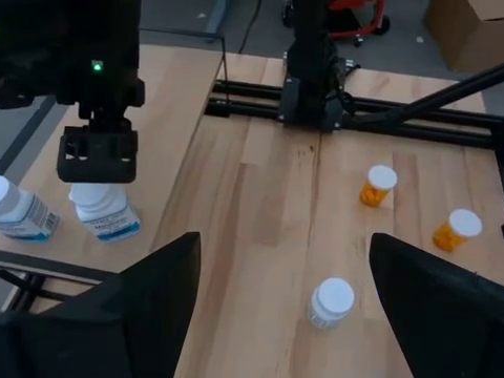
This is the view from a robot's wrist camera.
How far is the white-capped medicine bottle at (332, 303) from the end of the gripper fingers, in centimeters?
I estimate 33.0 centimeters.
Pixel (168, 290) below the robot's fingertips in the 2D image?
Yes.
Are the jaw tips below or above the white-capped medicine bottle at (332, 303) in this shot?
The jaw tips appear above the white-capped medicine bottle at (332, 303) in the shot.
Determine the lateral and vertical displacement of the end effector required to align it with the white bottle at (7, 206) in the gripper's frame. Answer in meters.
Aligning the claw with the white bottle at (7, 206) in the gripper's own frame takes 0.259 meters left and 0.070 meters down.
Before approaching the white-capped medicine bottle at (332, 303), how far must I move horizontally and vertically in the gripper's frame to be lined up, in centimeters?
It's 7.5 centimeters right and 21.0 centimeters down in the gripper's frame.
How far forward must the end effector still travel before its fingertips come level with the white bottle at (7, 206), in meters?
It's 0.208 meters.
